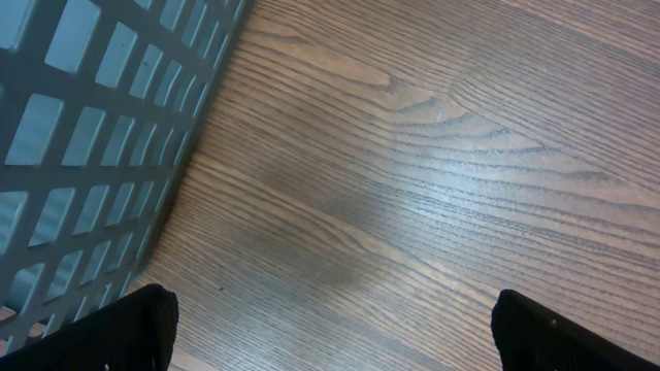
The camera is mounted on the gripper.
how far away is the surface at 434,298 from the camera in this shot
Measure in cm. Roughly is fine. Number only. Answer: 27
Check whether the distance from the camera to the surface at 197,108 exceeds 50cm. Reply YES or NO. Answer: NO
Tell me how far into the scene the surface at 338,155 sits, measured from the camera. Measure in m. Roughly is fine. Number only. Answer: 0.27
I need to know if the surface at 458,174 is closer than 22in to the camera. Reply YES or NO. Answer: YES
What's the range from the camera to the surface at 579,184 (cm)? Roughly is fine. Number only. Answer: 26
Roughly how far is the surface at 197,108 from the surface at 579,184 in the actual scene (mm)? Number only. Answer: 295
